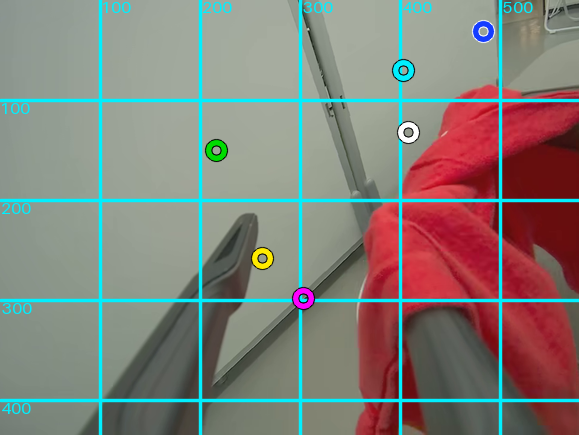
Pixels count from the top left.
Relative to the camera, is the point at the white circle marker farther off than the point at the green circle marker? Yes.
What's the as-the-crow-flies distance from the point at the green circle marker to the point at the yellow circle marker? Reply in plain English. The 3D distance between the point at the green circle marker and the point at the yellow circle marker comes to 292mm.
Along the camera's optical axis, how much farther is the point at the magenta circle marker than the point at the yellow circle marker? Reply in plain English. Compared with the point at the yellow circle marker, the point at the magenta circle marker is farther from the lens by 123mm.
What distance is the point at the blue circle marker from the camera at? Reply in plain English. The camera depth at the point at the blue circle marker is 1108mm.
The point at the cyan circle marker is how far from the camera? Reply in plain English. Measured from the camera, the point at the cyan circle marker is 905mm away.
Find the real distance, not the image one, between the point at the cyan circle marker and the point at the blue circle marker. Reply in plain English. The 3D distance between the point at the cyan circle marker and the point at the blue circle marker comes to 539mm.
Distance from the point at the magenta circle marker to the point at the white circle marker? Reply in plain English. Straight-line distance, the point at the white circle marker to the point at the magenta circle marker: 658mm.
